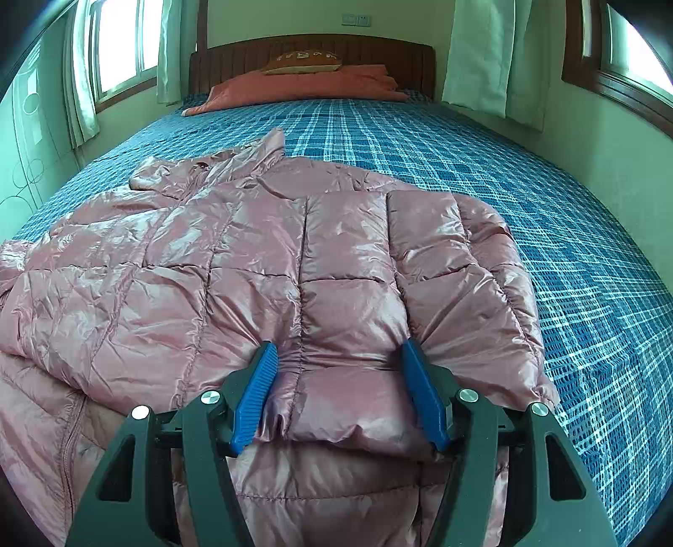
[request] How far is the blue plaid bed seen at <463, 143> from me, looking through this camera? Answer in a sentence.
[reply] The camera is 43.6 cm from the blue plaid bed seen at <463, 143>.
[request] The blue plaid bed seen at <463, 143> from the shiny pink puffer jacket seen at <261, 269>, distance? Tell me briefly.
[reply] Approximately 50.9 cm.
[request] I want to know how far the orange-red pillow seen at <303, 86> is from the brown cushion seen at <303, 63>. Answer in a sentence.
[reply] They're about 15.3 cm apart.
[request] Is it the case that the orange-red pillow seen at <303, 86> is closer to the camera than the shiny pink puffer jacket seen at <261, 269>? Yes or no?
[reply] no
